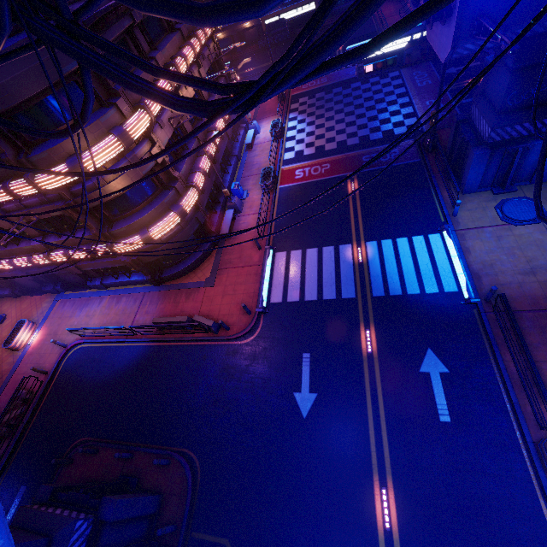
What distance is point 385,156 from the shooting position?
20531mm

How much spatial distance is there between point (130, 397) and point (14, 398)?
7389mm

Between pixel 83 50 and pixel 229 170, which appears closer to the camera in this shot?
pixel 83 50

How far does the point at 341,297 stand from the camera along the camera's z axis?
15.1 metres

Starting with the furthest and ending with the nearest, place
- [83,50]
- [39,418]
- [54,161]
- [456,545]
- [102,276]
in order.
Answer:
[102,276]
[39,418]
[54,161]
[456,545]
[83,50]

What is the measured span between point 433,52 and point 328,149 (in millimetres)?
15660

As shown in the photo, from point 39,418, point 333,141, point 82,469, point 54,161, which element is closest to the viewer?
point 54,161

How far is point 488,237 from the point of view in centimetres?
1427

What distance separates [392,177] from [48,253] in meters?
23.3

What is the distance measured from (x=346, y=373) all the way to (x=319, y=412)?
7.04 feet

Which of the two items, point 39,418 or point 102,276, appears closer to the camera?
point 39,418

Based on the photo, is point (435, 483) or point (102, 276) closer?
point (435, 483)

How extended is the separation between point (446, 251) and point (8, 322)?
32476mm

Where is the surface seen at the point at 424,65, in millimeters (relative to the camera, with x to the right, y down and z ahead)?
(14513, -20022, 26312)

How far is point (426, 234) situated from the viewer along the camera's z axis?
15.7 meters

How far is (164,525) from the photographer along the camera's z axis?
11.4 metres

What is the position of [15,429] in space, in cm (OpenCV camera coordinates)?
(-1525, 923, 1619)

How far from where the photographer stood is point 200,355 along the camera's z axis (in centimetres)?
1564

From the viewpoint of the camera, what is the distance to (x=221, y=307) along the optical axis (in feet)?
55.4

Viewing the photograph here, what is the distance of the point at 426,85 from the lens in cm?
2428

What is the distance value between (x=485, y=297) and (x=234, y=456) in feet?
44.0

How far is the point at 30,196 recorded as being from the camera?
14.1 m

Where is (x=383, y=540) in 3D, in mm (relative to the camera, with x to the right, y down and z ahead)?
(3768, 9163, 9383)
